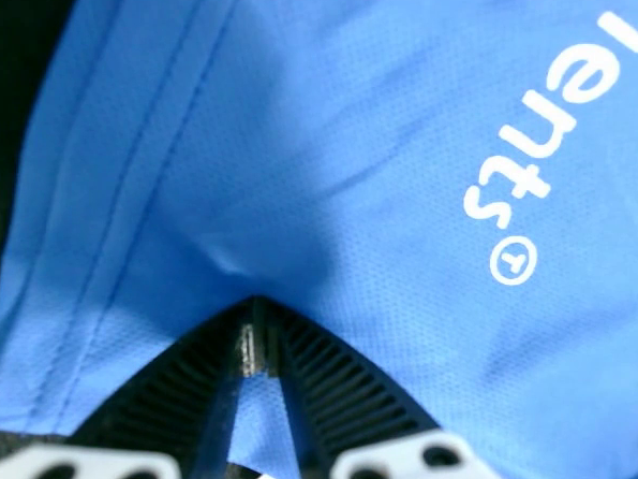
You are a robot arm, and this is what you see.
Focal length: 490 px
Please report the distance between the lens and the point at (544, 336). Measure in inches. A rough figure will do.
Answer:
6 inches.
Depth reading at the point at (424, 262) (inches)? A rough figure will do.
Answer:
5 inches.
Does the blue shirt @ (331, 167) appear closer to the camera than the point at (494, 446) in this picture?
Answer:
Yes.
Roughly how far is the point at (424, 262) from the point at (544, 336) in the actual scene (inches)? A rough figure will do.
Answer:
2 inches.
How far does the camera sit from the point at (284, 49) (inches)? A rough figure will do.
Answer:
5 inches.
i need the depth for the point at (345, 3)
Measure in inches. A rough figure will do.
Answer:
5 inches.
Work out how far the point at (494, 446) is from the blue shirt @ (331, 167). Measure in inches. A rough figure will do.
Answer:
4 inches.
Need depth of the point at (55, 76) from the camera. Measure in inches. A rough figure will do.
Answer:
5 inches.
